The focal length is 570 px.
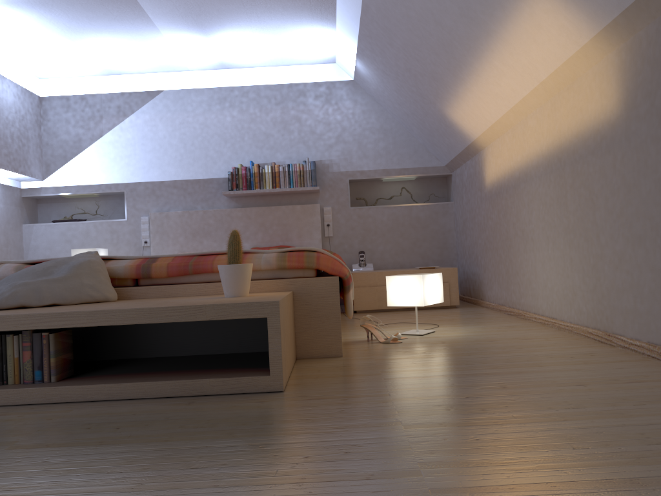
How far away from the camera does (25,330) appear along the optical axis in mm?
2022

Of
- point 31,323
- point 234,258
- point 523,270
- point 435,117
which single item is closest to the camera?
point 31,323

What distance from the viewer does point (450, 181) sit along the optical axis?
5.69m

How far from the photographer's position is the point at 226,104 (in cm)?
564

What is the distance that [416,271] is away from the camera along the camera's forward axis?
4651 millimetres

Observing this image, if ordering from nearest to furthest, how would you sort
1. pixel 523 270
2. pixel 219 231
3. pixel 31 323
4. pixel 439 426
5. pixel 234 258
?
pixel 439 426 < pixel 31 323 < pixel 234 258 < pixel 523 270 < pixel 219 231

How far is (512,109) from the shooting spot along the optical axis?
3.51 metres

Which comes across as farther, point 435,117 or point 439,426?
point 435,117

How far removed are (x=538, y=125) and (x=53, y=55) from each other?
418 cm

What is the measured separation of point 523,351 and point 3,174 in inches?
188

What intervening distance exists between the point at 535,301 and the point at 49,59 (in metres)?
4.59

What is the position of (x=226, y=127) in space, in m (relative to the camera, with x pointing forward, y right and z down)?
(5.63, -1.03, -1.18)

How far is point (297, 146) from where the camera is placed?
18.5ft

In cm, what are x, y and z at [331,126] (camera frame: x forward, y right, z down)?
(563, 1, -119)

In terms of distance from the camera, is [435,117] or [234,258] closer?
[234,258]

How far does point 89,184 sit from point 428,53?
359 centimetres

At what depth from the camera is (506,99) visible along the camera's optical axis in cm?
346

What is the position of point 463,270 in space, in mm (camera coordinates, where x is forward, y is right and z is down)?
(5327, 1240, 207)

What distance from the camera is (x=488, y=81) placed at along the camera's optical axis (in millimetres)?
3453

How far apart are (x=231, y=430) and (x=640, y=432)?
3.24 ft

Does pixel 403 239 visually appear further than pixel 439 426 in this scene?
Yes

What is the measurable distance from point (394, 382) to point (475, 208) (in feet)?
10.1

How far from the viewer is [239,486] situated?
3.65 ft
